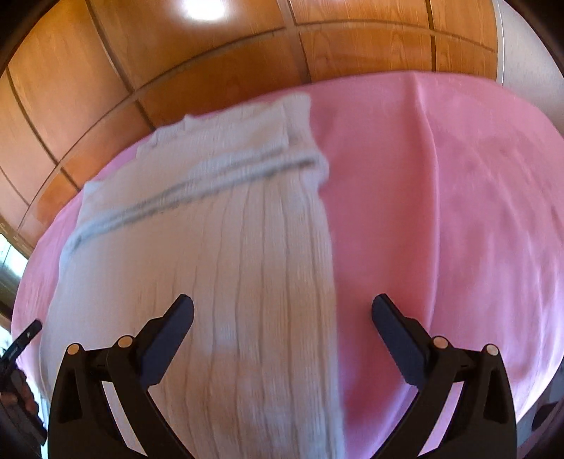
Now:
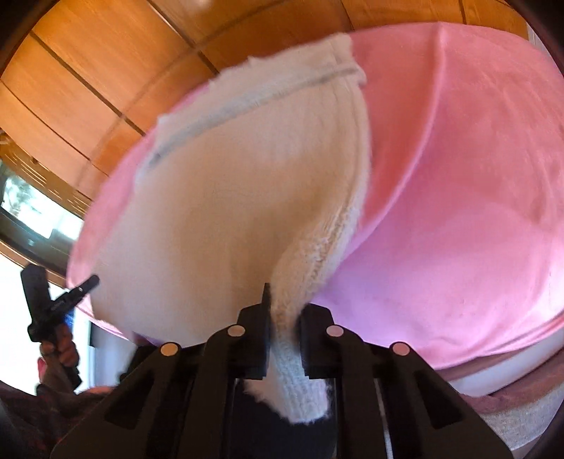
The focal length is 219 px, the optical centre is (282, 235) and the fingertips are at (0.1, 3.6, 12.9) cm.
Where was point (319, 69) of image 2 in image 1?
[263, 155]
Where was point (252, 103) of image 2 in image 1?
[173, 201]
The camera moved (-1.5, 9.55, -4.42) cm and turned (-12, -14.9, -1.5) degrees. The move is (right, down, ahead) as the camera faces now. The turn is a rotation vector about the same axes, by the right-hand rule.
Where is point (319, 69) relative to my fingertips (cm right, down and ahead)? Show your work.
Match in image 1: (263, 155)
Lens distortion: too large to triangulate
Depth ≈ 20.7 cm
Right of the camera ≈ 4.5 cm
Down from the camera ≈ -20.1 cm
From the fingertips = (right, down, depth) - fingertips = (4.5, -20.1, 20.7) - (0.1, 3.6, 12.9) = (4.4, -23.7, 7.8) cm
Between the fingers? no
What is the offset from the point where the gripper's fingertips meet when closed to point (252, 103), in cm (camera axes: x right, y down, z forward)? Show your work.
Match in image 1: (173, 201)
Lens distortion: too large to triangulate
Depth ≈ 24.3 cm
Right of the camera ≈ -3.8 cm
Down from the camera ≈ -16.9 cm
From the fingertips = (right, down, depth) - fingertips = (-3.8, -16.9, 24.3) - (0.1, 3.6, 12.9) = (-3.9, -20.5, 11.4) cm
Between the fingers? no
